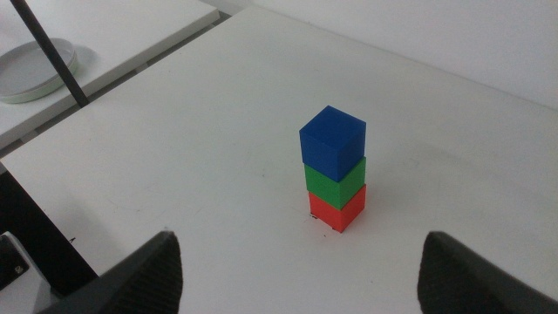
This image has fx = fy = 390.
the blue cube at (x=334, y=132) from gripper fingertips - 0.289 metres
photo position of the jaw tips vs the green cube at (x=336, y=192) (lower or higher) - lower
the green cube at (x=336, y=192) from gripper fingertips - 0.317 metres
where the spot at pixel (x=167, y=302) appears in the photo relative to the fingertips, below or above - below
